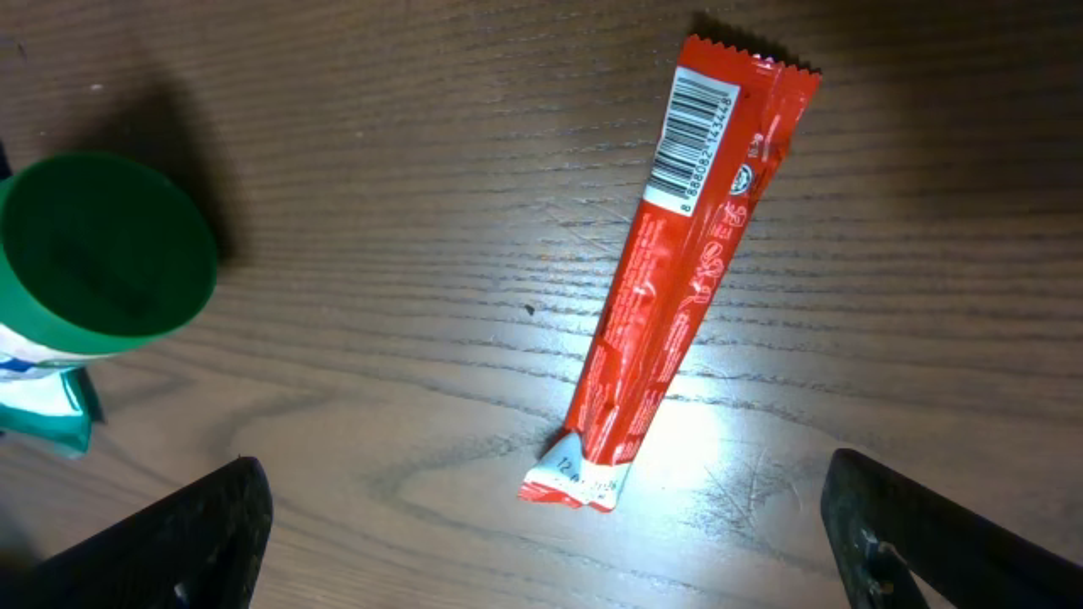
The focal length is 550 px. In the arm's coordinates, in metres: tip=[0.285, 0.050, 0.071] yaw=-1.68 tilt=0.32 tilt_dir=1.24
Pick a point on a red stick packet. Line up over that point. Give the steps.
Red stick packet: at (679, 290)
Going straight down, the gripper lands at: (616, 338)
Gap right in the image: about 0.016 m
Gap up in the image: about 0.016 m
Image right, in the arm's axes = (cos(yaw), sin(yaw)) = (cos(-1.68), sin(-1.68)) = (-0.109, -0.994)
Image up, in the arm's axes = (-sin(yaw), cos(yaw)) = (0.994, -0.109)
Move = gap right * image right + gap up * image up = 0.016 * (-0.109, -0.994) + 0.016 * (0.994, -0.109) = (0.014, -0.018) m
New position = tip + move = (0.285, 0.050) + (0.014, -0.018) = (0.299, 0.032) m
Length of the move = sqrt(0.014^2 + (-0.018)^2) = 0.023 m
Already lined up (within 0.02 m)? 0.023 >= 0.02, so no
